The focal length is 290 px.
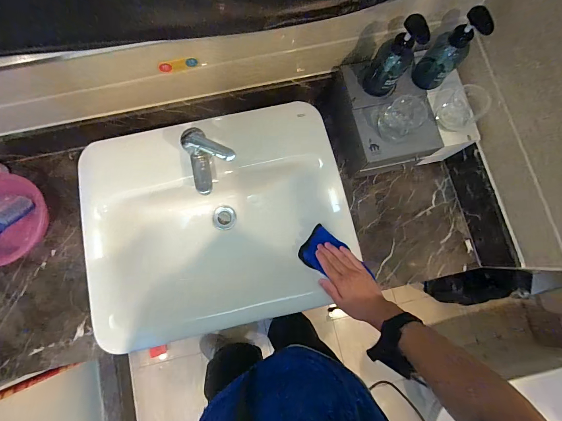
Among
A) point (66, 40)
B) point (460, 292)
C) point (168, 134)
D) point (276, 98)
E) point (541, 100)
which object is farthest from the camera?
point (460, 292)

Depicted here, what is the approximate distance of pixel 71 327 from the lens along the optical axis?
64.7cm

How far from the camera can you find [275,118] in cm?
65.1

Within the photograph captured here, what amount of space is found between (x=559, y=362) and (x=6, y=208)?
5.983ft

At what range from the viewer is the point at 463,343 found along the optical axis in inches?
54.52

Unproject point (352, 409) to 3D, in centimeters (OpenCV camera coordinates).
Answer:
(10.2, 28.8, 43.7)

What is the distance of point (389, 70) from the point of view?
0.580 metres

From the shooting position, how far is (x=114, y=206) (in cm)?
62.3

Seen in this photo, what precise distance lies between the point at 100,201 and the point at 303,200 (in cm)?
44.0

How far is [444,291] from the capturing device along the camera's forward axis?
1153 mm

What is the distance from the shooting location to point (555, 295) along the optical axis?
1.116m

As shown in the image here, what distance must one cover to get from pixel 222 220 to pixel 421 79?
54.9 centimetres

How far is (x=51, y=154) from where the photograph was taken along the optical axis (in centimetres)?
67.9

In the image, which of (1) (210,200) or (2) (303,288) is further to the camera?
(1) (210,200)

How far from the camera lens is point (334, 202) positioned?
627 millimetres

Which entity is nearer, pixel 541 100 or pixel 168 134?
pixel 541 100

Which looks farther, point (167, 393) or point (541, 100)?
point (167, 393)

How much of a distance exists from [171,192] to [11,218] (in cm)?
35.3

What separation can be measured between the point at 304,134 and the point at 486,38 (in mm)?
404

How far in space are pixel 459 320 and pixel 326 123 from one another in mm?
1186

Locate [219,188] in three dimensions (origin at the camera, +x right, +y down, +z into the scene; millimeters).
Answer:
(-155, -55, 717)

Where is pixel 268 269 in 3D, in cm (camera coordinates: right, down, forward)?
(-3.2, 13.9, 70.0)

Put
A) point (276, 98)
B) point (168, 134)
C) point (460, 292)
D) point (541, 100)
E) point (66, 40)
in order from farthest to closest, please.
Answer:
point (460, 292)
point (276, 98)
point (168, 134)
point (541, 100)
point (66, 40)
